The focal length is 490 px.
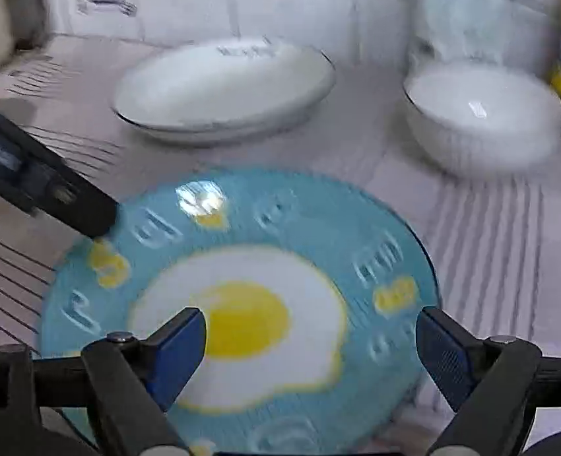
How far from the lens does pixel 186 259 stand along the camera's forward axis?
0.279m

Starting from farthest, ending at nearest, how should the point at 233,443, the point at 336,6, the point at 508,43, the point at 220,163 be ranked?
the point at 336,6 → the point at 508,43 → the point at 220,163 → the point at 233,443

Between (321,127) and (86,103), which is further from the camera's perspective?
(86,103)

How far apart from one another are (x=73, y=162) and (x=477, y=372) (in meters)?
0.377

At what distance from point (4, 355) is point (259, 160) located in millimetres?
298

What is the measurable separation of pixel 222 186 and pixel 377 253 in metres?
0.104

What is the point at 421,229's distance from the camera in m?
0.297

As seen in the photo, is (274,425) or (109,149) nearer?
(274,425)

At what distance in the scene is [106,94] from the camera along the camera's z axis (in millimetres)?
488

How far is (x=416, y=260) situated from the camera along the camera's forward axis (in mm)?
234

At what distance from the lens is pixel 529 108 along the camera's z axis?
327mm

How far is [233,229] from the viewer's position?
0.946 feet

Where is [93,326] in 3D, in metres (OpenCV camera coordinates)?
(-0.096, 0.051, 0.237)

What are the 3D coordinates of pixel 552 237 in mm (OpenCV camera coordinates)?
(173, 8, 281)

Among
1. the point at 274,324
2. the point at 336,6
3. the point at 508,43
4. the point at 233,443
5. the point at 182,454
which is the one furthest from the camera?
the point at 336,6

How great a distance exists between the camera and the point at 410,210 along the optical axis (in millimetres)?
313

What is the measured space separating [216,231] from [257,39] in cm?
27.2

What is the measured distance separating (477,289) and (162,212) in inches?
7.33

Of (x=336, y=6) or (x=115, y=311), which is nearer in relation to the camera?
(x=115, y=311)

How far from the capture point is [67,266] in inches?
9.81

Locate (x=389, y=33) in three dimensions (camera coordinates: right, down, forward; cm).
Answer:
(11.0, -19.9, 47.1)

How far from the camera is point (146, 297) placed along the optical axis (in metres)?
0.261

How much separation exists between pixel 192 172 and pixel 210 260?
109 millimetres
